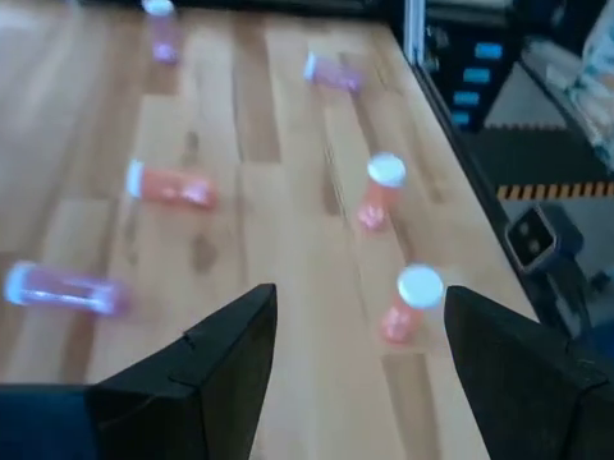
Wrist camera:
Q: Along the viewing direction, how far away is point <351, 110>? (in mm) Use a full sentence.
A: Point <351, 110> sits 456mm from the camera.
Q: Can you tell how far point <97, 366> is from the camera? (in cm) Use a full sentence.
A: In camera coordinates, point <97, 366> has a depth of 25.6cm.
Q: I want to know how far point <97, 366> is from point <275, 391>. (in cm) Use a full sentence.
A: The vector from point <97, 366> to point <275, 391> has a length of 10.9cm.
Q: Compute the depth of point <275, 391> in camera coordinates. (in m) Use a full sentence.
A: The depth of point <275, 391> is 0.258m.
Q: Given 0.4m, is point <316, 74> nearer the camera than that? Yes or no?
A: no
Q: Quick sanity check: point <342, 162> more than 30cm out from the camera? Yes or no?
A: yes
